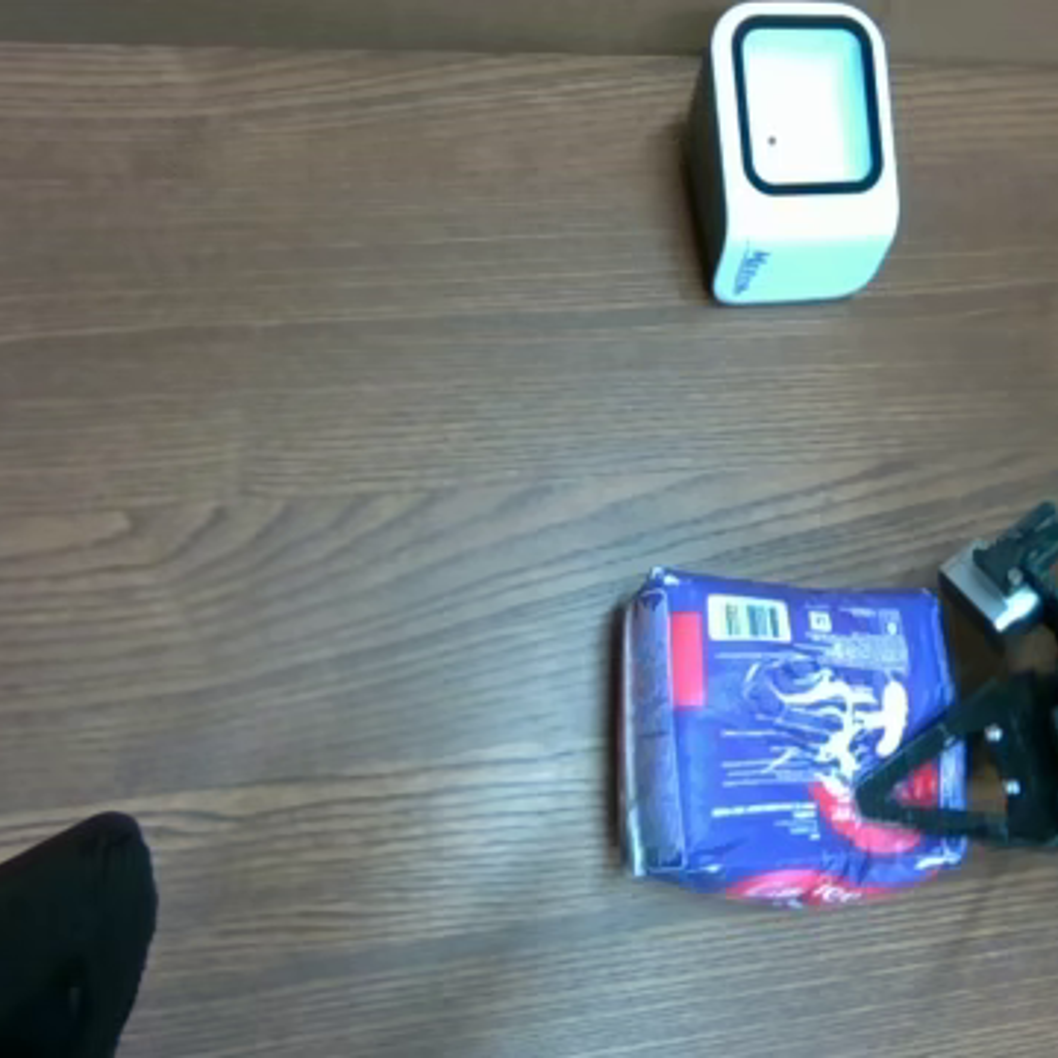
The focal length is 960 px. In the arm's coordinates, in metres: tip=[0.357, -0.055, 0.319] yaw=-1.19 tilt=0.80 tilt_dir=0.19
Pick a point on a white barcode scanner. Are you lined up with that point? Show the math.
White barcode scanner: pixel (792, 163)
Spot straight below the gripper: (483, 858)
Offset right in the image: about 0.123 m
Offset up in the image: about 0.312 m
Image right, in the arm's axes = (cos(yaw), sin(yaw)) = (cos(-1.19), sin(-1.19)) = (0.372, -0.928)
Image up, in the arm's axes = (-sin(yaw), cos(yaw)) = (0.928, 0.372)
Move = offset right * image right + offset up * image up = 0.123 * (0.372, -0.928) + 0.312 * (0.928, 0.372) = (0.335, 0.002) m
New position = tip + move = (0.357, -0.055) + (0.335, 0.002) = (0.692, -0.053) m
Distance to move = sqrt(0.335^2 + 0.002^2) = 0.335 m
Lined up (within 0.02 m)? 0.335 >= 0.02, so no
